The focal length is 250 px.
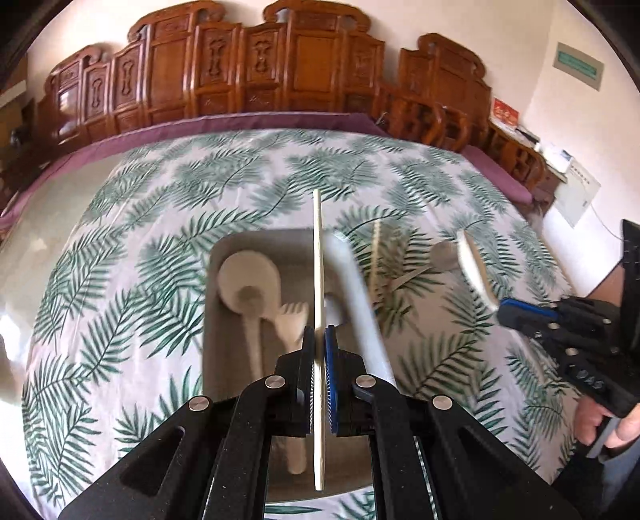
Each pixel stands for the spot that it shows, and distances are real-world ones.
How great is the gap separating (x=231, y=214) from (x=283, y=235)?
0.12m

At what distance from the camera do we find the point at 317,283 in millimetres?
148

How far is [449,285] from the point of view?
0.28 metres

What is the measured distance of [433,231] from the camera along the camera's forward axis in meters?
0.34

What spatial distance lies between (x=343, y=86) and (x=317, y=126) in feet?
1.17

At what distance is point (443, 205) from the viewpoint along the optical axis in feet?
1.30

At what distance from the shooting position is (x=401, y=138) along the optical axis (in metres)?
0.86

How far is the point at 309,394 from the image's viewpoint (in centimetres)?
7.5

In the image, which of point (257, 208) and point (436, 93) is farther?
point (436, 93)

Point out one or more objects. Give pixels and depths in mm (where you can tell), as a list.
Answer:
- metal spoon [444, 254]: 295 mm
- grey tray [224, 256]: 209 mm
- single pale chopstick [317, 248]
- white rice paddle [248, 280]: 212 mm
- leaf-print cloth [132, 239]: 254 mm
- pale fork [294, 320]: 191 mm

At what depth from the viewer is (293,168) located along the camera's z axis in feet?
1.29

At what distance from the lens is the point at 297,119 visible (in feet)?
2.91

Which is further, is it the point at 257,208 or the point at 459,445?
the point at 257,208

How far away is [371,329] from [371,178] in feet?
1.04

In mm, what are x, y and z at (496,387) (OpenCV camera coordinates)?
(193, 125, 195)

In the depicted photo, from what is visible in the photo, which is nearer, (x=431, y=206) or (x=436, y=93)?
(x=431, y=206)

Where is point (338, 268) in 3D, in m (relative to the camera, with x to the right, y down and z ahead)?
(0.019, -0.004, 0.240)

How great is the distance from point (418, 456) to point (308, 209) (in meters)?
0.31
